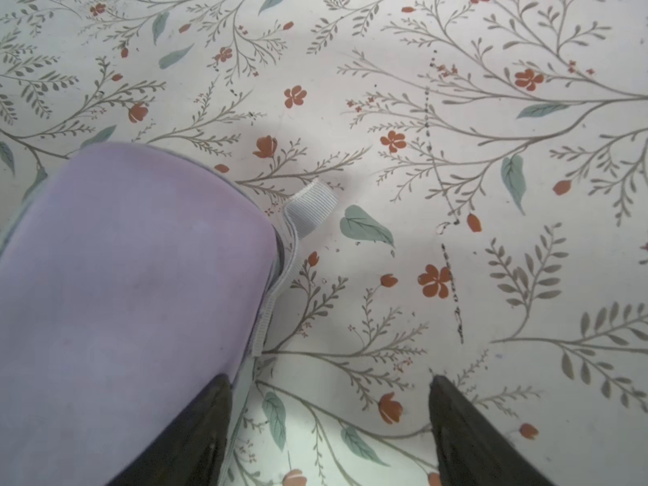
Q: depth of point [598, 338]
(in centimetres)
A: 12.3 cm.
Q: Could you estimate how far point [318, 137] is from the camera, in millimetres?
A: 174 mm.
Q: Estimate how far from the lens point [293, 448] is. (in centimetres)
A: 12.9 cm.
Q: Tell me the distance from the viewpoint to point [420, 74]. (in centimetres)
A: 17.6 cm.
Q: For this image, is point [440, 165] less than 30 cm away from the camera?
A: Yes.
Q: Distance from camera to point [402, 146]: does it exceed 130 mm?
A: Yes.
